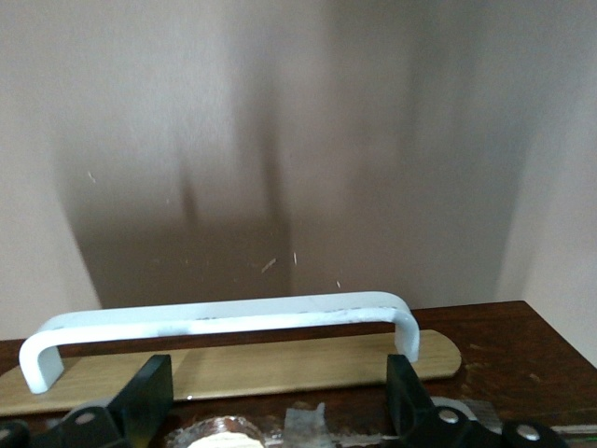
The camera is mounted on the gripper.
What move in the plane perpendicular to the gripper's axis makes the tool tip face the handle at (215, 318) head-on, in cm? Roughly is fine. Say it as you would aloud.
Left: two centimetres, then up: three centimetres.
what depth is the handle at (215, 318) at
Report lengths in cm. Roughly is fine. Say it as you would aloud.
Fifteen centimetres.
